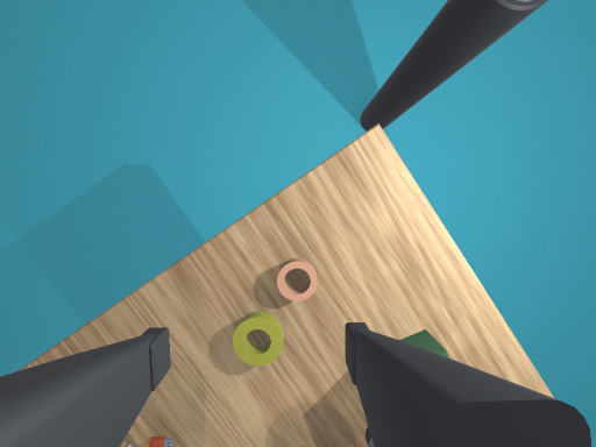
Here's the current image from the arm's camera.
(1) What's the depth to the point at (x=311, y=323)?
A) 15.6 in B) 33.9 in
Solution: A
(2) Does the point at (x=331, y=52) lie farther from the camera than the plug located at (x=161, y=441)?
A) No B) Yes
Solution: B
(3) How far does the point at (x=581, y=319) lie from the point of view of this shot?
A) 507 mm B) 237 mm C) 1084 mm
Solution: C
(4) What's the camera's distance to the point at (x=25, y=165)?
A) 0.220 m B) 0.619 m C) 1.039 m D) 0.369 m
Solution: C
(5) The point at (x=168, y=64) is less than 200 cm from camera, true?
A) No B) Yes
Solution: B
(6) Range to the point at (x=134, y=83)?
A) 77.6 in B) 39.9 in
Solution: B
